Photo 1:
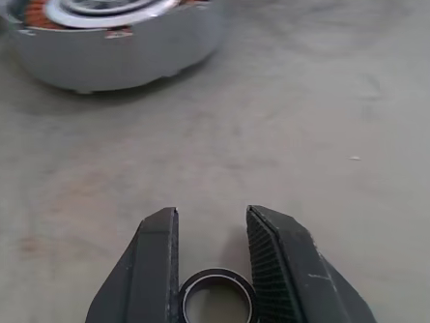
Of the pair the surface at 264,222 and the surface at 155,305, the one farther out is the surface at 264,222.
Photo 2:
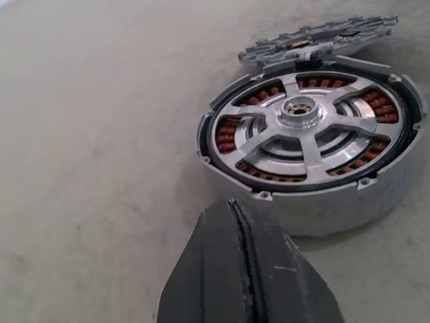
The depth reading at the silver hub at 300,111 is 16.4 cm.
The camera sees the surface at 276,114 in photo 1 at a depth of 13.9 cm.
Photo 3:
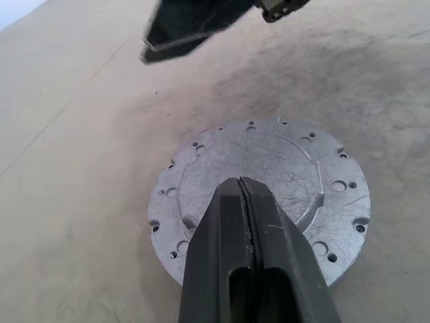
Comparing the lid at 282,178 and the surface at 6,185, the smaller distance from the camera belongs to the lid at 282,178.
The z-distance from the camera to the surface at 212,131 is 14.0 cm.
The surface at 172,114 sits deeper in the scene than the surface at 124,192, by 4.5 cm.
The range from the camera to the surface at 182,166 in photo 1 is 12.2 cm.
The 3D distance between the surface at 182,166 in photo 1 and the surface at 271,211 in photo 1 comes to 3.8 cm.
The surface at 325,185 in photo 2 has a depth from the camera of 13.6 cm.
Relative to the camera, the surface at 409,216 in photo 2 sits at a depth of 13.5 cm.
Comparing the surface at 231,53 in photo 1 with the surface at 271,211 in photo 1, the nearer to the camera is the surface at 271,211 in photo 1.
